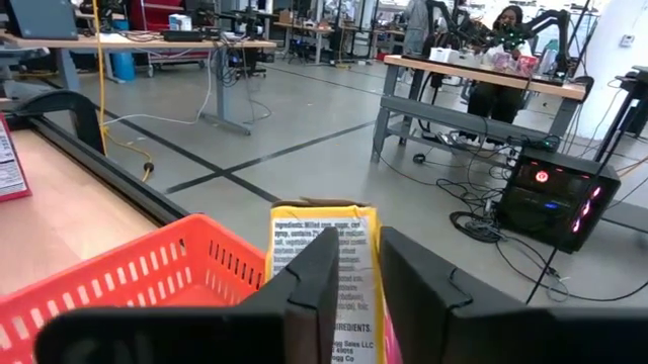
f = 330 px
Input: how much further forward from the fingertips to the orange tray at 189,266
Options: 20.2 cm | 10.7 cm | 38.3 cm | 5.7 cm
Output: 10.7 cm
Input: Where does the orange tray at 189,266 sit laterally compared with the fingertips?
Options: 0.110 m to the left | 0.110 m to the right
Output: 0.110 m to the left
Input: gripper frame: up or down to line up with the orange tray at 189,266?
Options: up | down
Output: down
